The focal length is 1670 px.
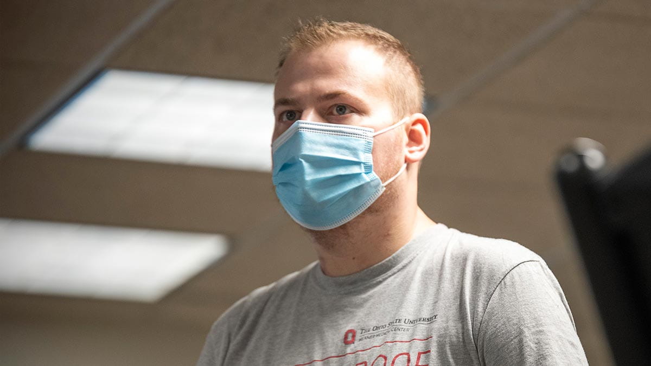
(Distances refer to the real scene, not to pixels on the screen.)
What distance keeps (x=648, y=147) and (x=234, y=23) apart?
5964 mm

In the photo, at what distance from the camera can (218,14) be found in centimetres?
683

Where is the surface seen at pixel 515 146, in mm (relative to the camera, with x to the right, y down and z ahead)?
(1048, -200, 9195)

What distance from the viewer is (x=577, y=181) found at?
102cm

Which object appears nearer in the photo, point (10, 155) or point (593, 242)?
point (593, 242)

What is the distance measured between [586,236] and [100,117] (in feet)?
24.4

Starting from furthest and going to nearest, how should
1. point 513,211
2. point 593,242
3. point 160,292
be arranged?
point 160,292 → point 513,211 → point 593,242

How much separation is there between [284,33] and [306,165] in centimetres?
379

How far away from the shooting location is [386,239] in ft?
9.67

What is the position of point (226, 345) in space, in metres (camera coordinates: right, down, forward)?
(-0.18, 0.30, 3.10)

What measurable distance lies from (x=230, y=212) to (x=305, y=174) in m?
7.30

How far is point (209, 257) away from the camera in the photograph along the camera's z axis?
40.3 feet

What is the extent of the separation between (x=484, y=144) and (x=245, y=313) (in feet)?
20.0

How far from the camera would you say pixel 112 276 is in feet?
43.3

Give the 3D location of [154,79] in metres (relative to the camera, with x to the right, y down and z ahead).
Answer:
(-0.79, -0.47, 7.68)

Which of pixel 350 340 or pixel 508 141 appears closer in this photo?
pixel 350 340

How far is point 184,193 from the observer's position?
33.2ft

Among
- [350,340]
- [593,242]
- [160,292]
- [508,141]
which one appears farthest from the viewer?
[160,292]

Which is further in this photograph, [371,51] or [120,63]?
[120,63]

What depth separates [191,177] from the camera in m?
9.71

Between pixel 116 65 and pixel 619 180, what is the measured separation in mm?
6620

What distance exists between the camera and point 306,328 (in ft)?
9.49

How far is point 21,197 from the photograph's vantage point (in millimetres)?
10177
